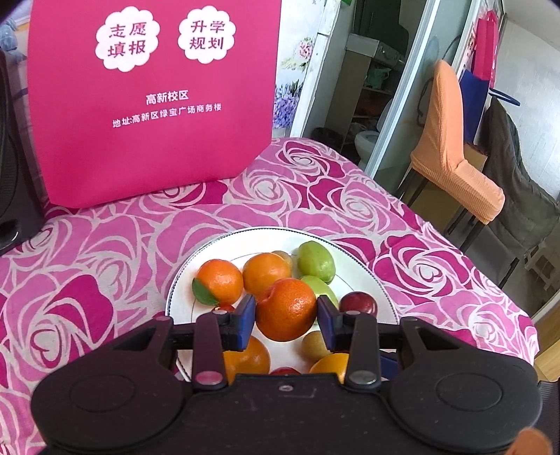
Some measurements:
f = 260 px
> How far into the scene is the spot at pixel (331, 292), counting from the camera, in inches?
Somewhere near 8.7 in.
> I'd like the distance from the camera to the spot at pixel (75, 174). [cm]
The spot at pixel (75, 174) sits about 19.9 cm away.
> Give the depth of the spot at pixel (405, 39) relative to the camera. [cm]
149.5 cm from the camera.
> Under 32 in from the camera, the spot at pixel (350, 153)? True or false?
false
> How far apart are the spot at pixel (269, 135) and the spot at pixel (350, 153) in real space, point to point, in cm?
approx 177.4 cm
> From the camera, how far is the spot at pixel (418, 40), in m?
Maybe 0.600 m.
